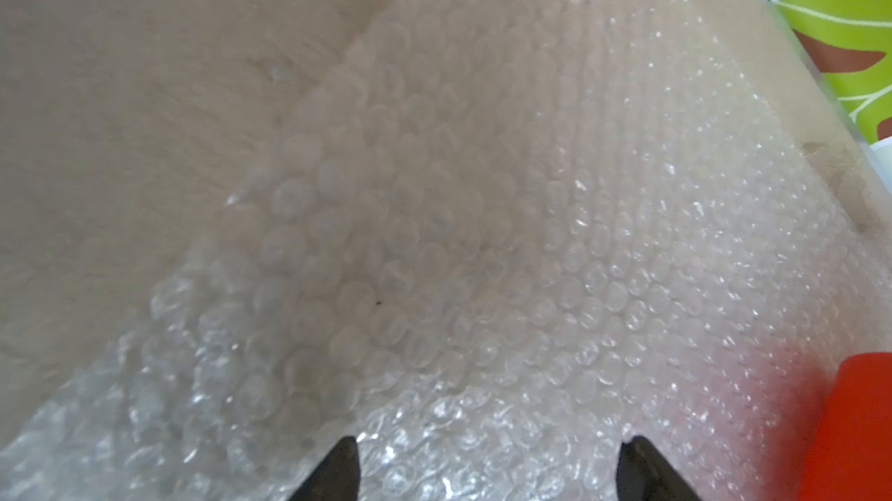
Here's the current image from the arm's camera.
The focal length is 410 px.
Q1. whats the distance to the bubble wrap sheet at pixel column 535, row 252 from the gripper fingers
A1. 57 millimeters

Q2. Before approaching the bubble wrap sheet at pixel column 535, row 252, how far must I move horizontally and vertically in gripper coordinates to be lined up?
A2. 13 millimeters right and 23 millimeters up

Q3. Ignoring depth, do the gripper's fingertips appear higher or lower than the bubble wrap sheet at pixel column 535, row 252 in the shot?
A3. lower

